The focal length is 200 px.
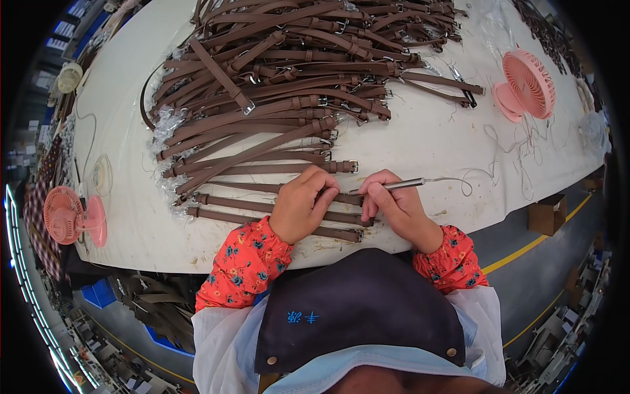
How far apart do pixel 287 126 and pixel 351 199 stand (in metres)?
0.157

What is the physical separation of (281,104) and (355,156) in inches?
5.74

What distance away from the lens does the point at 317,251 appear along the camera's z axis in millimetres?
337

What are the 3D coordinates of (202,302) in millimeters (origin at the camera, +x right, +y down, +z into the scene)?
(-186, 177, 276)

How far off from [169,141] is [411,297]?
498 millimetres

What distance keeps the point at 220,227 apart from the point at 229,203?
0.166 ft

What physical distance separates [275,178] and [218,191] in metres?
0.115

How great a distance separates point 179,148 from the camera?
0.325 metres

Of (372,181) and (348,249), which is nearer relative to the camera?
(372,181)

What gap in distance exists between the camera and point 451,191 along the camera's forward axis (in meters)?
0.308

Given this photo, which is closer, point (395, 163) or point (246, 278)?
point (246, 278)

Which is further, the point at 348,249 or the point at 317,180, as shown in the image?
the point at 348,249

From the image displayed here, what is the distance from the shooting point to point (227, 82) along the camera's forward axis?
0.255 meters

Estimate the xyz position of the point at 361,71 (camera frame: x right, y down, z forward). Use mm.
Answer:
(84, -211, 274)

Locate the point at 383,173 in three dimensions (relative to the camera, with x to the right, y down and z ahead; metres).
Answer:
(0.095, -0.034, 0.248)

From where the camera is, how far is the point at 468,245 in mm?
250

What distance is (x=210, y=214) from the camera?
0.351 metres

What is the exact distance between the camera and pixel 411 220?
24.0cm

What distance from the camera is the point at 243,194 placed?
34.7 centimetres

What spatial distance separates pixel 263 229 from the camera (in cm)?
28.4

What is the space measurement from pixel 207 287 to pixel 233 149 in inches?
9.81
